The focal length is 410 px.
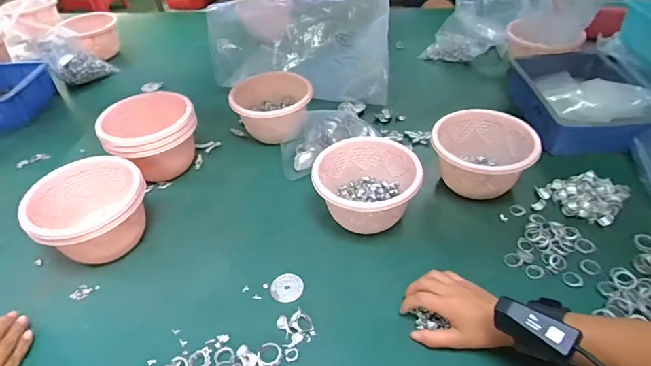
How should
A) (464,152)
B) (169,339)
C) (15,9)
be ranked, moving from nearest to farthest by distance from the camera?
(169,339), (464,152), (15,9)

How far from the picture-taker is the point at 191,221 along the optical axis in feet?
2.120

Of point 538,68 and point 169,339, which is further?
point 538,68

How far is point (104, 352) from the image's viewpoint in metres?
0.491

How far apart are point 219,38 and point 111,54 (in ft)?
1.287

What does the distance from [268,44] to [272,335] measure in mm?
618

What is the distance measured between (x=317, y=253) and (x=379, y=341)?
144 millimetres

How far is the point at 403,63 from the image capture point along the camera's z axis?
40.82 inches

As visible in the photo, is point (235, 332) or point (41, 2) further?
point (41, 2)

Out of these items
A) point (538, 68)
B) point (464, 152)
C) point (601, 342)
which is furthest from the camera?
point (538, 68)

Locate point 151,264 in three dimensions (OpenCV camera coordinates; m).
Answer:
(-0.247, 0.116, 0.585)

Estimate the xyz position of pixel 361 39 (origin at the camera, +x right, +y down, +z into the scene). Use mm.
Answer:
(75, -299, 860)

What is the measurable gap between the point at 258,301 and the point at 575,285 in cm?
40.6

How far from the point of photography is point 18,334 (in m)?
0.486

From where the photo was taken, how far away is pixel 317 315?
504mm

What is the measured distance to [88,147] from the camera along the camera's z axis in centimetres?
79.3

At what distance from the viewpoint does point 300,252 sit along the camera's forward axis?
0.572 meters

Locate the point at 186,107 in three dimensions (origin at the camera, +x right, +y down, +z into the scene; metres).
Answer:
(-0.232, -0.126, 0.686)

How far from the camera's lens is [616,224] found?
1.943 ft

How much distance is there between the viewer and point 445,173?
64.8 cm

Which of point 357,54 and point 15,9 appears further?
point 15,9

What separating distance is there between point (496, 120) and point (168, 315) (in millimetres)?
571

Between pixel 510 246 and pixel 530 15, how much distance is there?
595 mm
